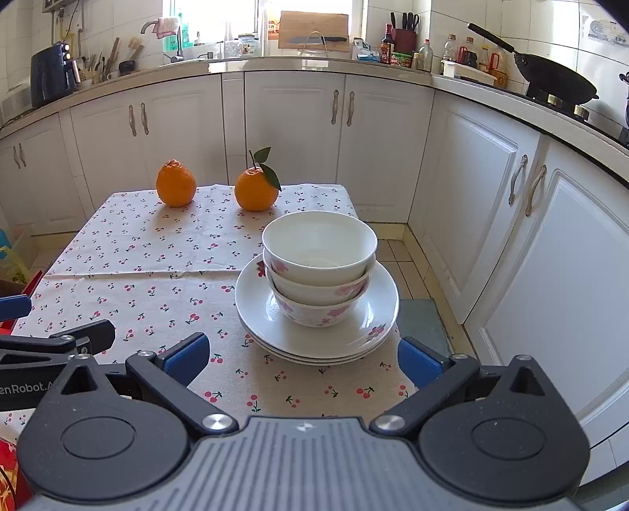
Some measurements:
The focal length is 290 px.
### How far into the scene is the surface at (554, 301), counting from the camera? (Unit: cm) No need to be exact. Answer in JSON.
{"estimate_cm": 48}

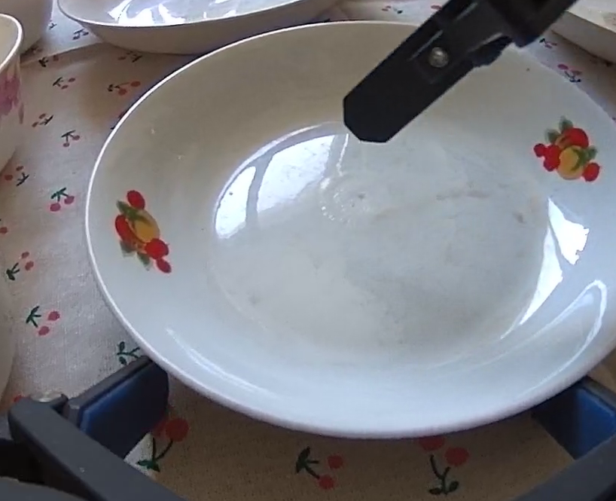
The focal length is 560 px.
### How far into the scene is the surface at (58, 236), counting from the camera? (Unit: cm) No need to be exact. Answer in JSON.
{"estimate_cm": 20}

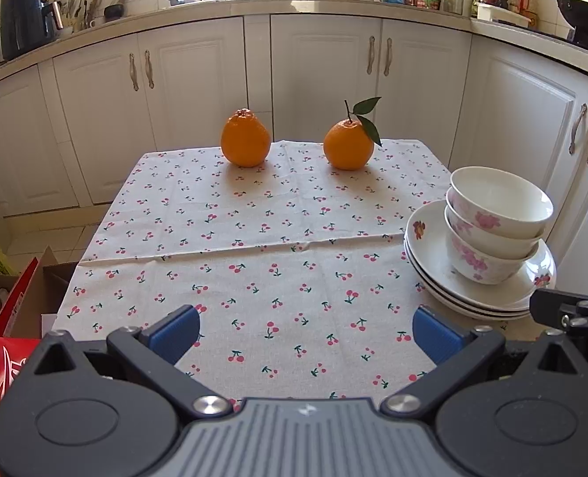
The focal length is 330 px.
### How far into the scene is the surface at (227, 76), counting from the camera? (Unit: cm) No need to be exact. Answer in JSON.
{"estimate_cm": 101}

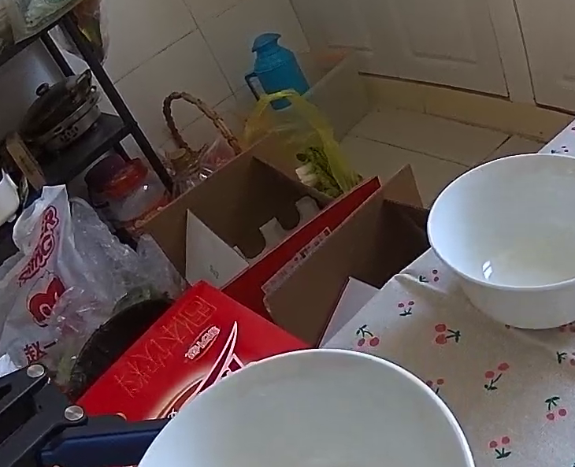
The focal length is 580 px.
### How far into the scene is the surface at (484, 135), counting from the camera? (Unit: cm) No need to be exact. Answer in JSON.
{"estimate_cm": 147}

